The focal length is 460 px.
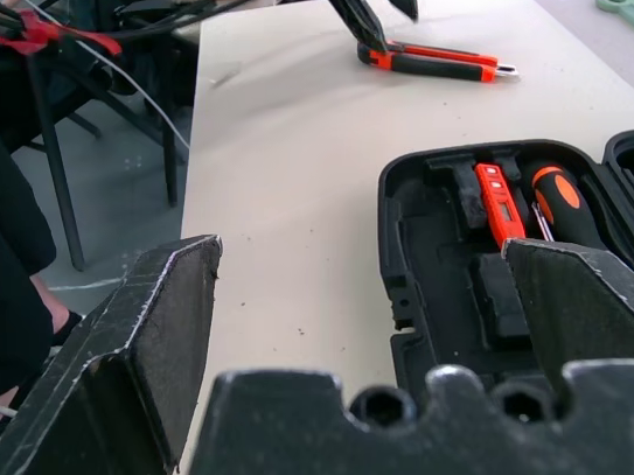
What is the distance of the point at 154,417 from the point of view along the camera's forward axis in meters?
0.07

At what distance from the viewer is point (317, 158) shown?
1.218ft

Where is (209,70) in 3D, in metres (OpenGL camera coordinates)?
(-0.113, 0.177, -0.492)

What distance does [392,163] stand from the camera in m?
0.30

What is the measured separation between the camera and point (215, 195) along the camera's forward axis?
35.5 cm

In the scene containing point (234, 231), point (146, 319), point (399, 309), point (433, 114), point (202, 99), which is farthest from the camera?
point (202, 99)

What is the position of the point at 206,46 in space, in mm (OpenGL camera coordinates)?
(-127, 220, -532)

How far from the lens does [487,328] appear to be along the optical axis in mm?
237

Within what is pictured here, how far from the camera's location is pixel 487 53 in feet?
1.50

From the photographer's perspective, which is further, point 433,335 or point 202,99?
point 202,99

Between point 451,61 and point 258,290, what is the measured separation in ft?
0.95

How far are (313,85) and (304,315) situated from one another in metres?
0.26

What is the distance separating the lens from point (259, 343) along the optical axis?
0.865ft

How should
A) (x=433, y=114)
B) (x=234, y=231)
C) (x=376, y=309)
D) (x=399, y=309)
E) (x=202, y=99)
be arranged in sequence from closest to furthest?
(x=399, y=309) → (x=376, y=309) → (x=234, y=231) → (x=433, y=114) → (x=202, y=99)

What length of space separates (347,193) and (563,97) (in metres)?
0.22

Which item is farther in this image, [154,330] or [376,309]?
[376,309]

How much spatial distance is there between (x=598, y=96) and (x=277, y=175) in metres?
0.28

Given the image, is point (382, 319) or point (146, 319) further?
point (382, 319)

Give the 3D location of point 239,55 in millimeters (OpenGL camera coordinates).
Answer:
(-84, 200, -508)

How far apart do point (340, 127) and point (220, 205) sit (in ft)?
0.41

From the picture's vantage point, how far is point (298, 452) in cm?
4.5

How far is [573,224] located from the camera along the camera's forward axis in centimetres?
26.0

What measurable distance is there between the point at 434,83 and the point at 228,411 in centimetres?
42.8
